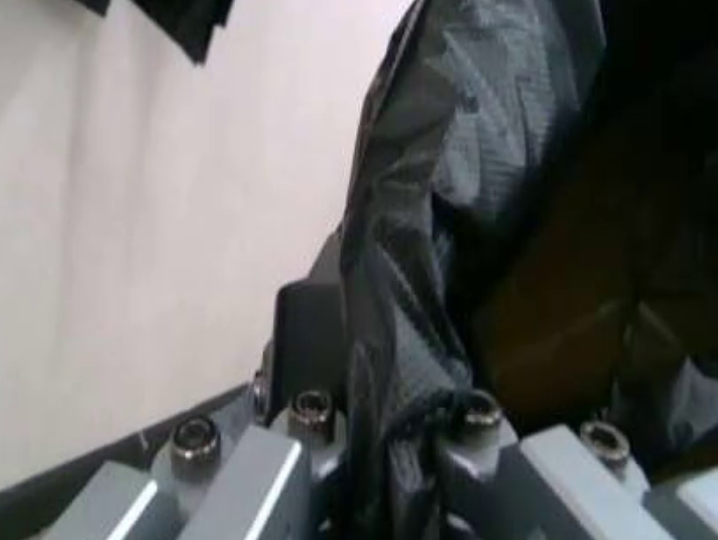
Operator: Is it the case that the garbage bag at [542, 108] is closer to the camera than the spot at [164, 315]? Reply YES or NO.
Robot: YES
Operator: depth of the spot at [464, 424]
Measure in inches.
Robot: about 3.7 in
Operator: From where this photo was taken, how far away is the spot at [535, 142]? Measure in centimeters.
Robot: about 11.9 cm
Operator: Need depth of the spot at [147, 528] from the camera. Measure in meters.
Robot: about 0.076 m
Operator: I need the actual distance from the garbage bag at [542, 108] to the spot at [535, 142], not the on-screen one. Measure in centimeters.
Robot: about 0.5 cm
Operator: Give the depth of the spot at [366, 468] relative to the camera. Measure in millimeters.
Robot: about 98 mm
